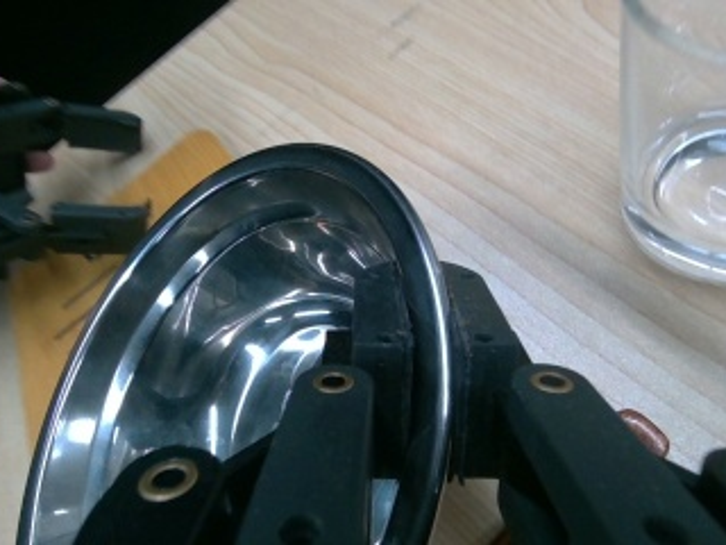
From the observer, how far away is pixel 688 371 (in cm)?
13.9

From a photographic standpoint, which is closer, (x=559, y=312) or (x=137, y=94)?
(x=559, y=312)

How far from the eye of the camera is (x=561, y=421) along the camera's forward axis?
0.197ft

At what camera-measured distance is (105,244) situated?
0.760 feet

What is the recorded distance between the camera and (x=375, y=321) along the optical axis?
7.9cm

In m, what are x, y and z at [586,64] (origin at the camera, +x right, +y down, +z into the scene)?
(0.096, -0.089, 0.208)

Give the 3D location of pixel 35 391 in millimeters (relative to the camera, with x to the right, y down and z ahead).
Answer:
(-147, 53, 222)

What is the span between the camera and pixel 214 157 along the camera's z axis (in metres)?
0.26

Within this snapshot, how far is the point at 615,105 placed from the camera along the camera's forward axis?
192 millimetres

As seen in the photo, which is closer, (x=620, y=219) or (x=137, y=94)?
(x=620, y=219)

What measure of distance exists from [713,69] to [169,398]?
0.19m

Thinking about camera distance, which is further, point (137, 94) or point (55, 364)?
point (137, 94)

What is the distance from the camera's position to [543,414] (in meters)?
0.06

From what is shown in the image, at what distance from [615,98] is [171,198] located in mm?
210

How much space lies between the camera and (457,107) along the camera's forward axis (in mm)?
222

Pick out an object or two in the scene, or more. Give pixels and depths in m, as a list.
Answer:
- bowl (234,330): 0.152 m

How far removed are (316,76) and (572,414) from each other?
0.828ft

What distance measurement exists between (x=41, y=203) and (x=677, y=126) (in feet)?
1.12
